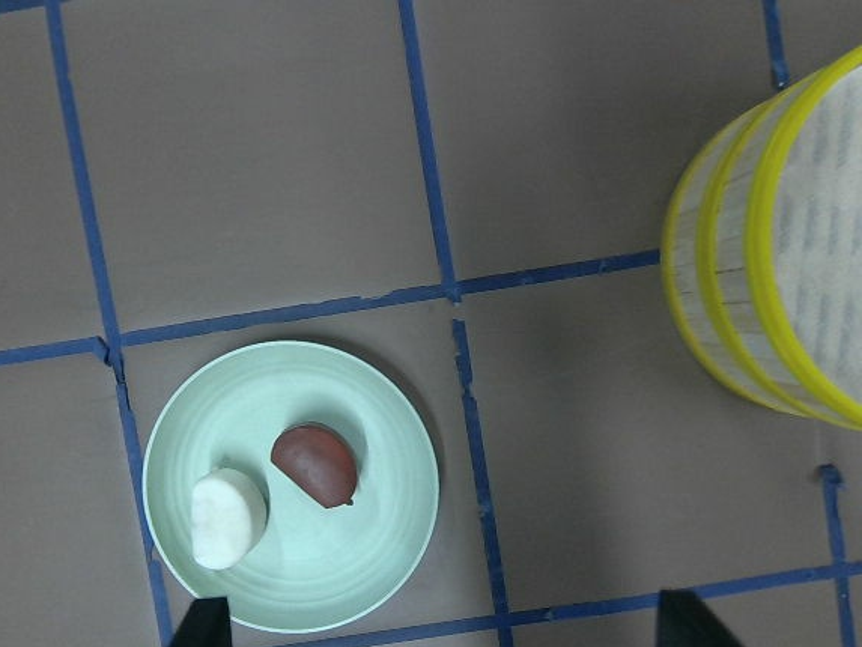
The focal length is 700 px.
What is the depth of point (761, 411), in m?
0.473
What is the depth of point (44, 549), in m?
0.519
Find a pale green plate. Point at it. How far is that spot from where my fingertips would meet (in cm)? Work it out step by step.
Where the fingertips would meet: pixel (438, 614), depth ~ 16.0 cm
Pale green plate: pixel (325, 564), depth ~ 49.4 cm
Forward = object depth - fingertip depth = 49.4 - 16.0 = 33.4 cm
Right of the fingertips ~ -5.4 cm
Down from the fingertips ~ 8.5 cm
Total distance = sqrt(forward**2 + right**2 + down**2) = sqrt(33.4**2 + (-5.4)**2 + 8.5**2) = 34.9 cm
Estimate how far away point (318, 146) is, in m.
0.478
